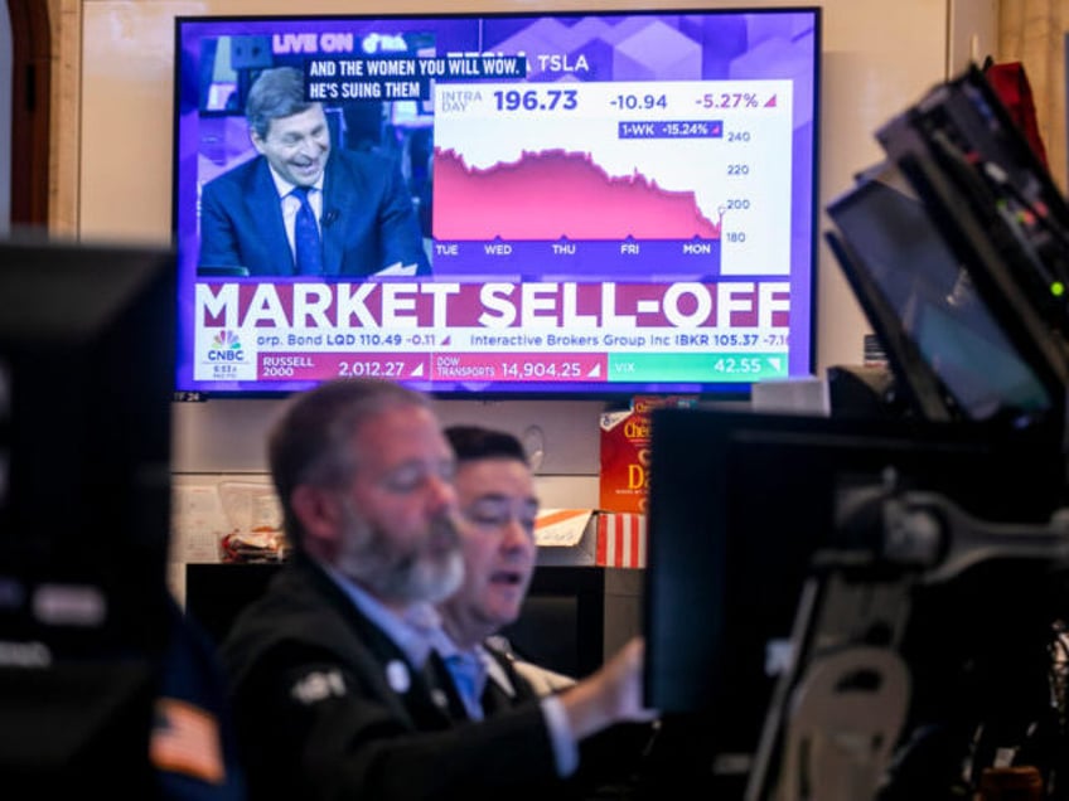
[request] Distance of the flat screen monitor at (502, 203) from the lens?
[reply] roughly 466.4 cm
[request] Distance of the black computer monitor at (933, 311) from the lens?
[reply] roughly 268.7 cm
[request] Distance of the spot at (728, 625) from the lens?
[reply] roughly 245.7 cm
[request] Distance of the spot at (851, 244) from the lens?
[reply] roughly 271.6 cm
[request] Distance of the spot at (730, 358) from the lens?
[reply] roughly 462.9 cm
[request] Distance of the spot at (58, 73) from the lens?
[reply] roughly 482.3 cm
